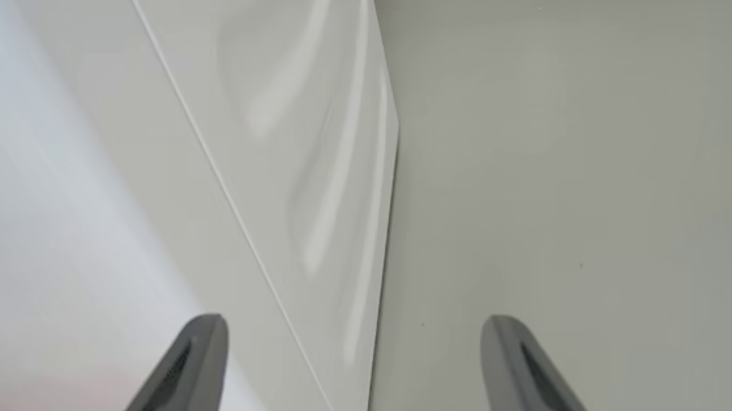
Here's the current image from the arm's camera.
Q: What is the direct line distance between point (508, 251) and point (127, 309) (centimeters)? Roughly is fine.
A: I get 42 cm.
Q: What depth does the camera see point (626, 364) at (centimeters)? Roughly is fine.
A: 48 cm from the camera.
Q: Between point (617, 360) and point (508, 251), which is further from where the shot was taken?
A: I think point (508, 251).
Q: Check whether point (523, 290) lies at a greater depth than point (355, 349).
A: Yes
Q: How far back from the lens is point (127, 309) (centimeters)? Roughly is fine.
A: Close to 23 cm.
Q: distance from camera to point (664, 78) (centimeters)? Roughly is fine.
A: About 73 cm.
